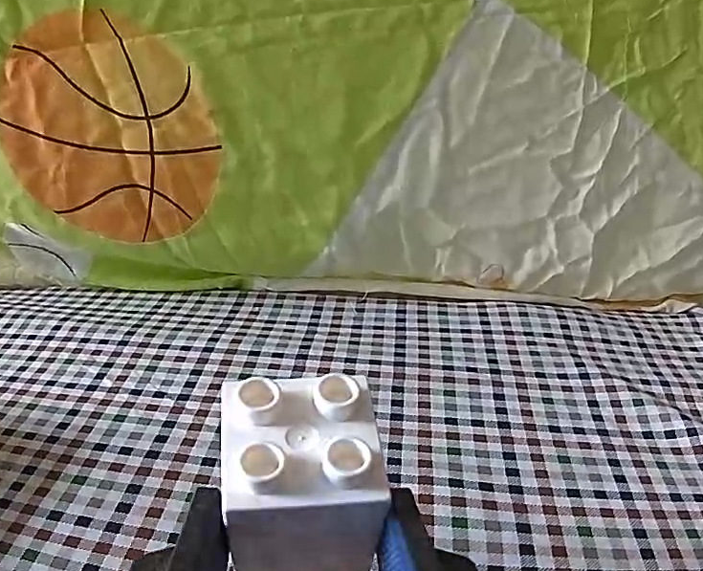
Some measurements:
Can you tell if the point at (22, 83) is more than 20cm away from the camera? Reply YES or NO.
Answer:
YES
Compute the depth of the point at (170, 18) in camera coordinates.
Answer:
31.8cm
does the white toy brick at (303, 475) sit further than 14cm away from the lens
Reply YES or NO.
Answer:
NO
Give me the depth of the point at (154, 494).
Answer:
22.5cm
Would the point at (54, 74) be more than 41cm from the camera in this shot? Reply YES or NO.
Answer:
NO
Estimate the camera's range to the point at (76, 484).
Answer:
22.6cm
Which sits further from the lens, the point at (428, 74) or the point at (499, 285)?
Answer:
the point at (499, 285)
